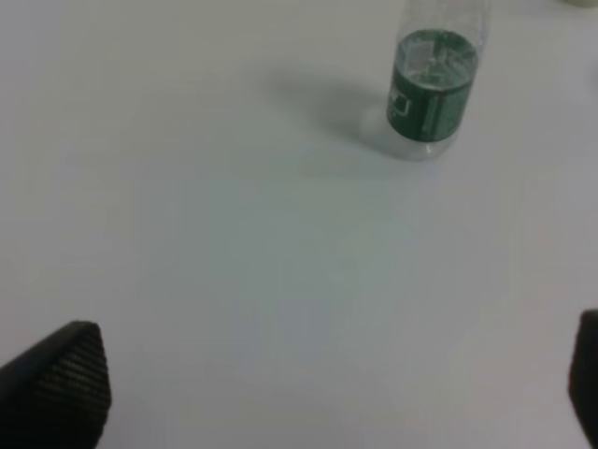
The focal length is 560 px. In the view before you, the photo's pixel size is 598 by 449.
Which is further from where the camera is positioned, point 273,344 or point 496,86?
point 496,86

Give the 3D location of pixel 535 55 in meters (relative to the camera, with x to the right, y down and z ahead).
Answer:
(0.198, -0.147, 0.490)

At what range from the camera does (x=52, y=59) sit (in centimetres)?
47.9

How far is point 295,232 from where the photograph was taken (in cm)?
38.0

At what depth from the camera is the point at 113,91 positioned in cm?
45.7

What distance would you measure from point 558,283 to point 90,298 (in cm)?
29.1

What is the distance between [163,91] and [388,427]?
1.010 ft

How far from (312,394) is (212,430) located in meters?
0.06

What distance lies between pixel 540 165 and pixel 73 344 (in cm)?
37.9

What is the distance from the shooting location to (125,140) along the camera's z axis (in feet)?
1.40

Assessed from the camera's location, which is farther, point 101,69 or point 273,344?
point 101,69

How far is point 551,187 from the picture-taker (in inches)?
15.88

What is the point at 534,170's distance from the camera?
0.41 m

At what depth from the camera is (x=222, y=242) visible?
376mm

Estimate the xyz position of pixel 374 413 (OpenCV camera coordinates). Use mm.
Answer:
(38, 101, 310)

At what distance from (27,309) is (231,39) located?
0.923 feet

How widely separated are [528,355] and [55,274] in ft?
0.96

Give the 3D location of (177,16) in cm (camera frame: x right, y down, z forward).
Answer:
(-11.4, -19.1, 51.7)

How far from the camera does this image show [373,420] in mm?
308

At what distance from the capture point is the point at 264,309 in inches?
13.67
